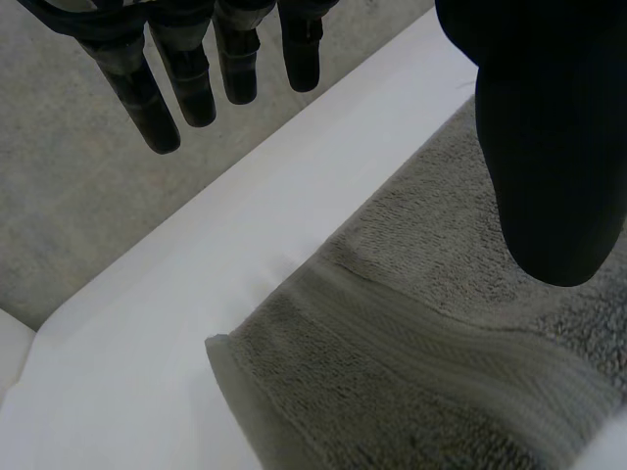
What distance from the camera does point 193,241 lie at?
470mm

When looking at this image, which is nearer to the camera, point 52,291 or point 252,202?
point 252,202

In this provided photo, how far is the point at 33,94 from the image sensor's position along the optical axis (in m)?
0.506

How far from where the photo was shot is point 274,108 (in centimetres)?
65.8

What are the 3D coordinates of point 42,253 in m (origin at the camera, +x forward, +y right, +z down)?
(0.560, -0.399, 0.022)

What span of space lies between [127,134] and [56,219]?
0.162m

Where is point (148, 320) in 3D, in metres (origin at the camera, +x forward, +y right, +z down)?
(0.369, -0.160, 0.079)

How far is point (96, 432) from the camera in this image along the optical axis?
0.274 m

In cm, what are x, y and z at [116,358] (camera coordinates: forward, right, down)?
(34.5, -17.9, 10.9)

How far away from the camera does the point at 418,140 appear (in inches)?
13.81

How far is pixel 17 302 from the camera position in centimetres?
56.1

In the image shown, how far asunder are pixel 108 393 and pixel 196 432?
0.127 meters

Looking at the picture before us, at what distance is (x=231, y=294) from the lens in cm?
32.2

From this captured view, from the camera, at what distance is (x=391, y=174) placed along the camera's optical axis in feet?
1.084

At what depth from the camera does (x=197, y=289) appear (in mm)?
363

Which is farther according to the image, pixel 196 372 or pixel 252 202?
pixel 252 202

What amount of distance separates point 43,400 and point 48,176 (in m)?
0.322

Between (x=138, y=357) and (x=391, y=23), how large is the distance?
702 mm

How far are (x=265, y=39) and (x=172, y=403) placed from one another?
568mm

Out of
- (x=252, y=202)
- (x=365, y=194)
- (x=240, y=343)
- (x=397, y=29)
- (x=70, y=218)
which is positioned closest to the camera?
(x=240, y=343)

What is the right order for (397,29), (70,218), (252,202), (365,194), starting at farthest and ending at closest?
(397,29)
(70,218)
(252,202)
(365,194)

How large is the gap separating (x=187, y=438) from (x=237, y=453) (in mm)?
44

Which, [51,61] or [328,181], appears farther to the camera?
[51,61]
